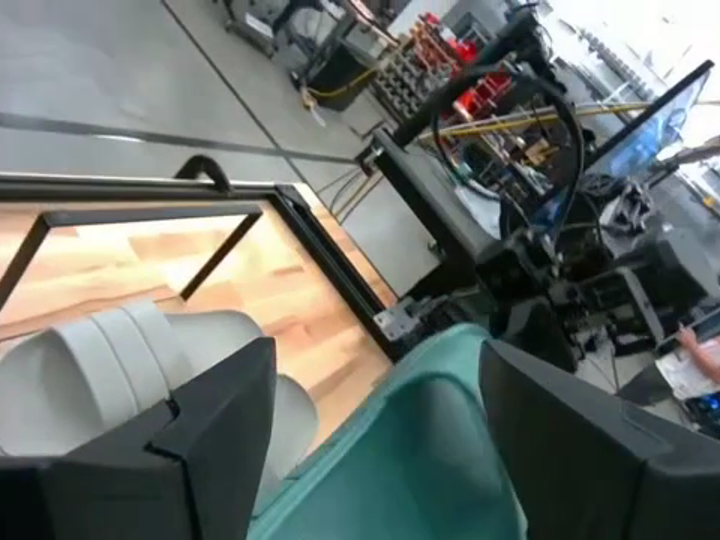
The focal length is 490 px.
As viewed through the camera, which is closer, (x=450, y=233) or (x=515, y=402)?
(x=515, y=402)

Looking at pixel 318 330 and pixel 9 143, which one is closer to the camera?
pixel 318 330

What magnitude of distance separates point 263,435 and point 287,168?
137.84 inches

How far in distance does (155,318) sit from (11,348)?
9.4 centimetres

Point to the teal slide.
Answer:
(429, 428)

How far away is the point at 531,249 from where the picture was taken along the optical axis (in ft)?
1.29

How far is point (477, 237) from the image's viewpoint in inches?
45.84

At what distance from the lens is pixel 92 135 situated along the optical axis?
7.001 feet

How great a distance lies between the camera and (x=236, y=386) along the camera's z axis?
7.8cm

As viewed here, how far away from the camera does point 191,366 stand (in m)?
0.36

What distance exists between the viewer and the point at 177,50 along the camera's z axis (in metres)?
3.38

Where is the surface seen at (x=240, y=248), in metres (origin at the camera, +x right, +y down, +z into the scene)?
(-0.177, -0.032, 0.712)

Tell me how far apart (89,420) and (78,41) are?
115.68 inches

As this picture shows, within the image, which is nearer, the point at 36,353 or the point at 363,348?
the point at 36,353

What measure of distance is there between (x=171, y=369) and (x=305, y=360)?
0.32 m

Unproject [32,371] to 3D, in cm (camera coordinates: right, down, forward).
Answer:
(-21.9, 6.7, 31.0)

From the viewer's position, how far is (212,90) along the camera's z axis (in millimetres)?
3381

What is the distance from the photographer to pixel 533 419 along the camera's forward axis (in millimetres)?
84
